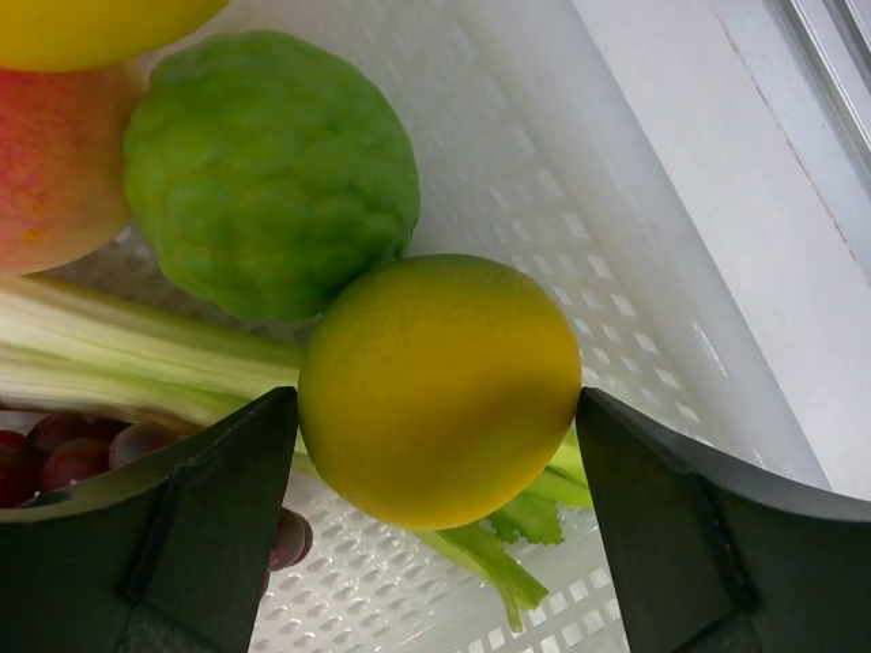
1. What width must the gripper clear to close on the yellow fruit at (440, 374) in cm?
6.7
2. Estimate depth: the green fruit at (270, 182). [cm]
11.8
